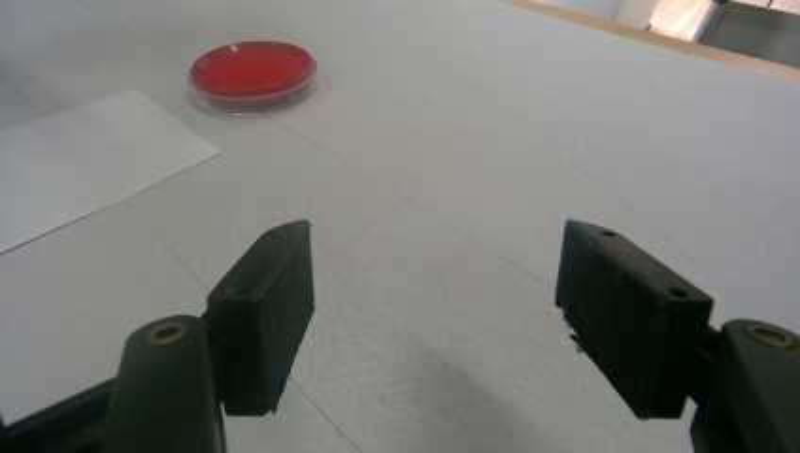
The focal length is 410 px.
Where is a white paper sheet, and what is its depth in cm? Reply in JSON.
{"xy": [89, 155], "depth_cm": 21.3}
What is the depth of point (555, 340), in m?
0.145
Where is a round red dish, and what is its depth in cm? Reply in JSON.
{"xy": [251, 76], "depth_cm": 25.5}
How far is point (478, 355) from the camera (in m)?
0.140
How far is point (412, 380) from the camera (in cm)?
13.3
